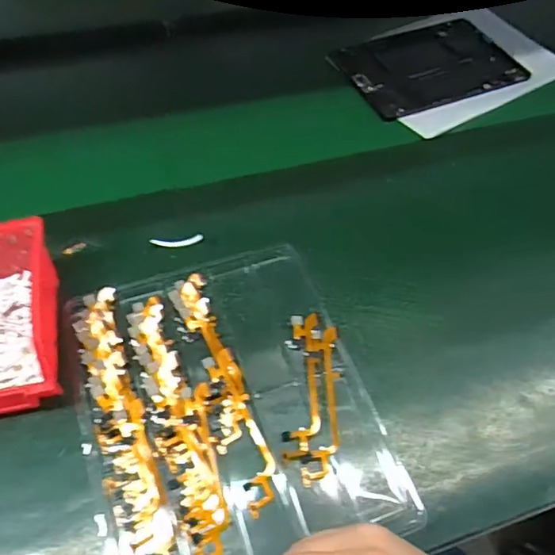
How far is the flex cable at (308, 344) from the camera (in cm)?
42.7
